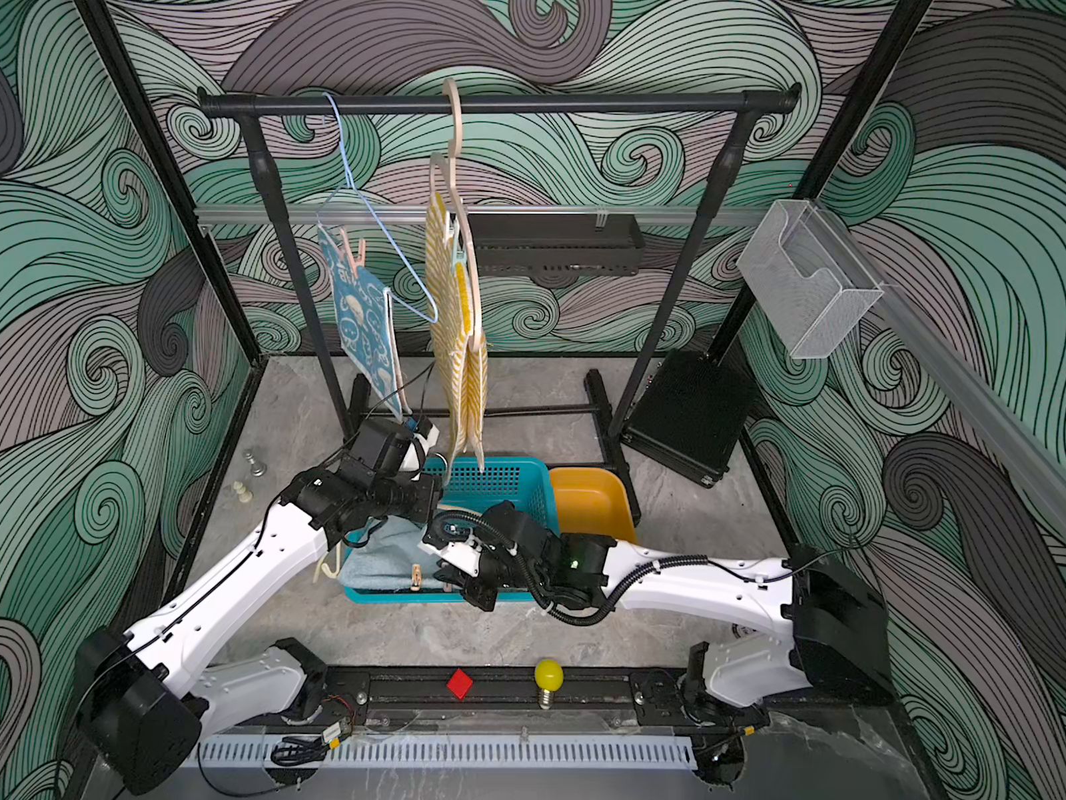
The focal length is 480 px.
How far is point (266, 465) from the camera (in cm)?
102.9
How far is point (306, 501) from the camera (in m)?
0.529
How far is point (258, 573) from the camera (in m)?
0.462
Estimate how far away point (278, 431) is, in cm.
108.6
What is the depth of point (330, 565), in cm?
76.7
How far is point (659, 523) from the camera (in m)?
0.949
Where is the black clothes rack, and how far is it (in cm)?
(619, 415), 97.6 cm
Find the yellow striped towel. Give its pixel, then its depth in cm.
(464, 375), 64.1 cm
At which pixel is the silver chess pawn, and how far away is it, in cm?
(258, 469), 100.4 cm
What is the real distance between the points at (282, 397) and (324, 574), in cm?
52.1
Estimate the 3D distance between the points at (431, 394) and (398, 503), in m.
0.158
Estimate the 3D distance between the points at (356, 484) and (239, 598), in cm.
17.8
